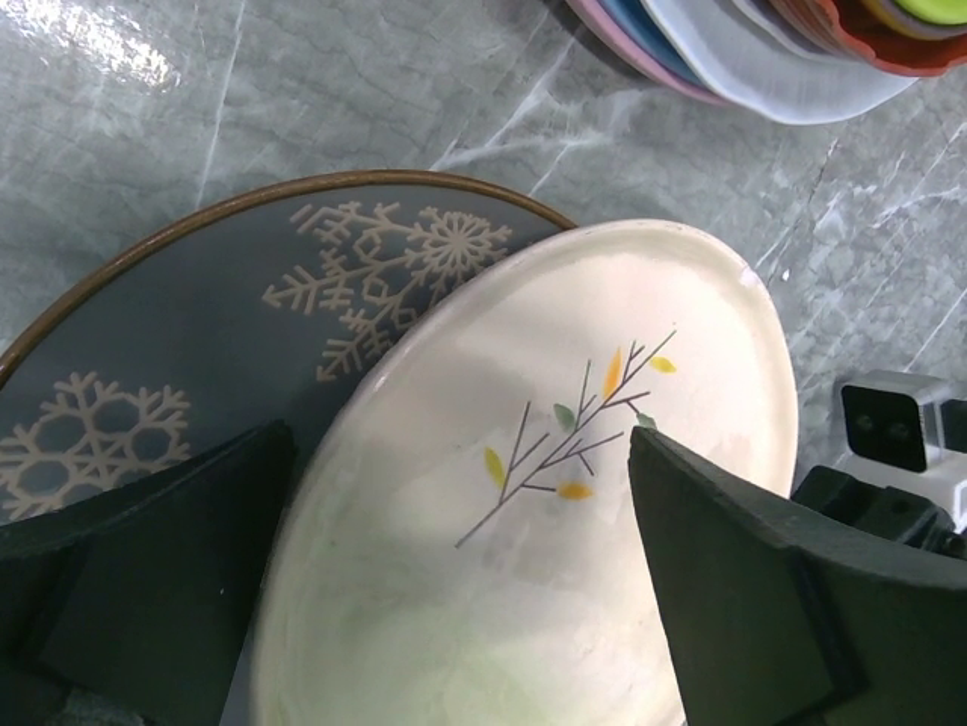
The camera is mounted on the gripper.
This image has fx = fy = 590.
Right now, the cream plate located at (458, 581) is 1.7 inches from the gripper tips.
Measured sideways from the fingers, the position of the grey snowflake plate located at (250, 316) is 1.9 inches left.
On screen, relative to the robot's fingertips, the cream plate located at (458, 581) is lower.
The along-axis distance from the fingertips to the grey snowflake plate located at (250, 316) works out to 0.5 inches.
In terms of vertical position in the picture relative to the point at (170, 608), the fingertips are further up.
